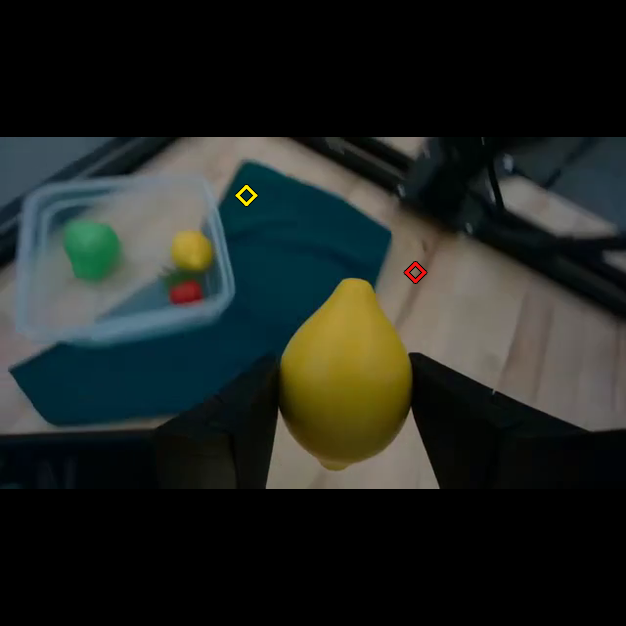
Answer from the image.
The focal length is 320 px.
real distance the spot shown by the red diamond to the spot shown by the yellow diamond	25.1 cm.
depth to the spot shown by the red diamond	42.9 cm.
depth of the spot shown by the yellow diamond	42.7 cm.
